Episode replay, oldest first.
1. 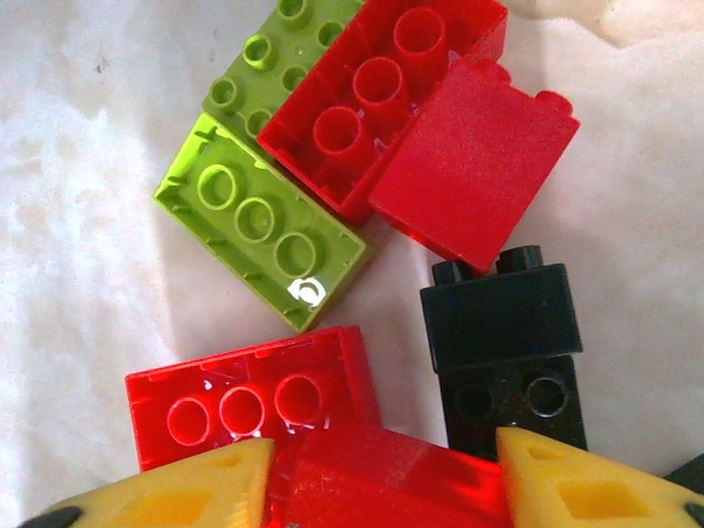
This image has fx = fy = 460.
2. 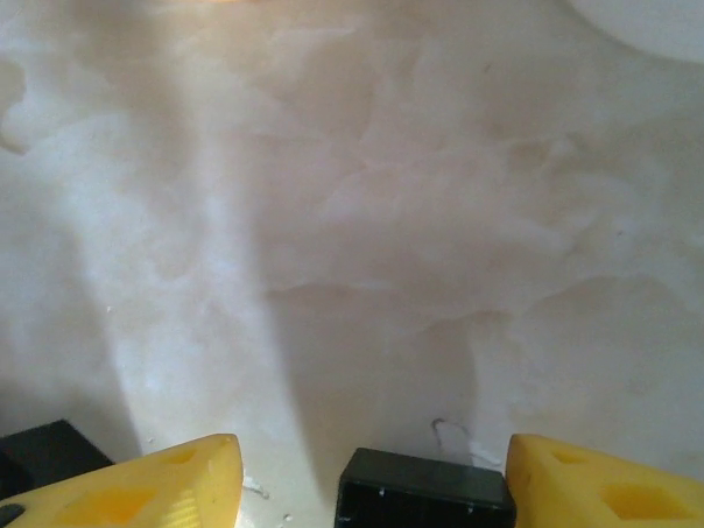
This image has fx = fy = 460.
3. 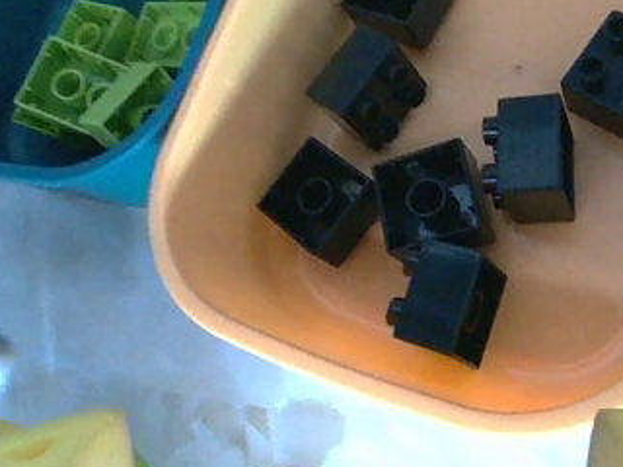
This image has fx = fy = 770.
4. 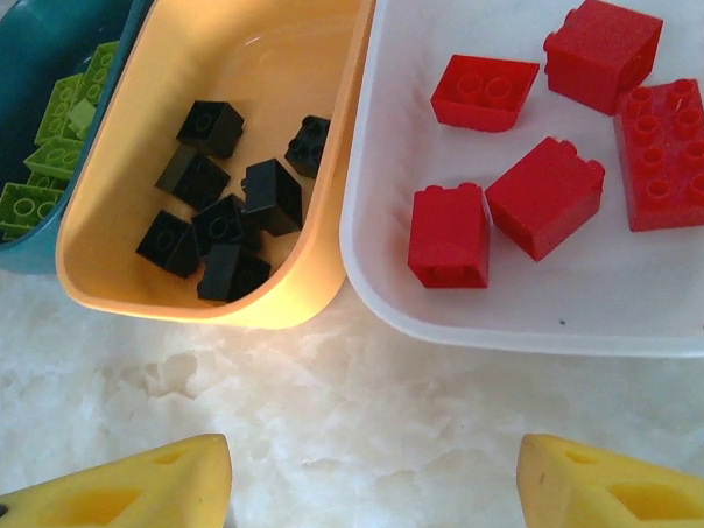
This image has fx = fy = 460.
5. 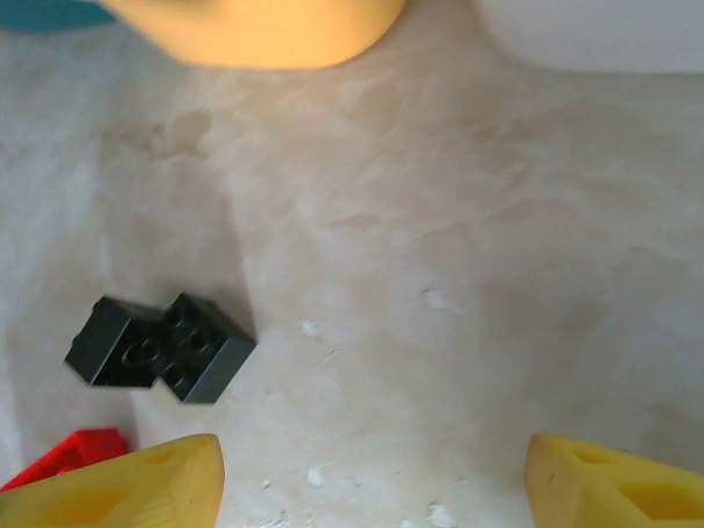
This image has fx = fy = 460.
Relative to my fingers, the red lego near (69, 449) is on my left.
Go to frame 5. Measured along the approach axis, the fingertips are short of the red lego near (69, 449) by 66 mm.
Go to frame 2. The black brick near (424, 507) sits 15 mm from the gripper's fingertips.
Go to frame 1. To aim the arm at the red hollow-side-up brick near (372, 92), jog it 0 mm left and 66 mm up.
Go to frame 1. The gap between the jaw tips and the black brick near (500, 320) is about 39 mm.
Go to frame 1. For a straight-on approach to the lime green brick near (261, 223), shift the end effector 32 mm left and 31 mm up.
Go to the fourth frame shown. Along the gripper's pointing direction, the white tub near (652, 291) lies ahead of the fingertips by 107 mm.
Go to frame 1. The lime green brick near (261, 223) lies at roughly 132 mm from the camera.
